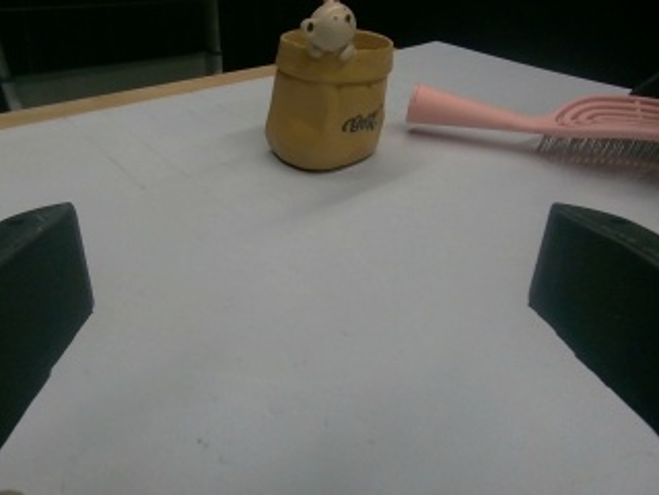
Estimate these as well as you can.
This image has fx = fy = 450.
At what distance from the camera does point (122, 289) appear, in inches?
About 7.7 in.
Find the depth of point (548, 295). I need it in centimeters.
Somewhere near 8.3 cm.
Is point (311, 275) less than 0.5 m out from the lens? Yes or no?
yes
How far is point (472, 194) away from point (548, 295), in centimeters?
Somewhere around 22.9 cm.
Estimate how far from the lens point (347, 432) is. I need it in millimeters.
Somewhere near 153 mm.
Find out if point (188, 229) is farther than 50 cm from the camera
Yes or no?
no
